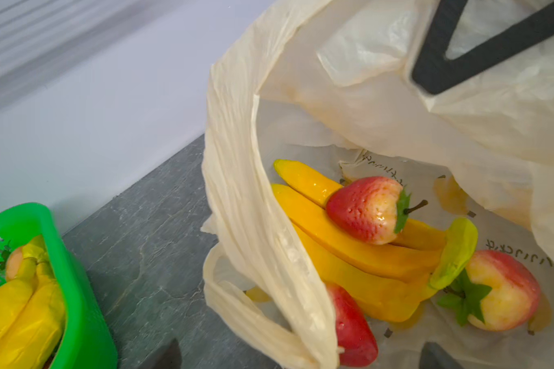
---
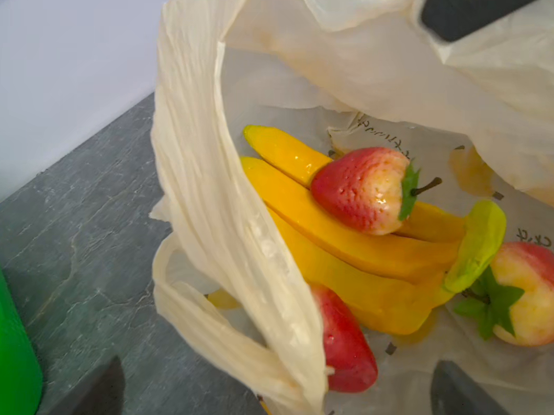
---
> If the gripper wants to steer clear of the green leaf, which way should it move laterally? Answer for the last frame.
left
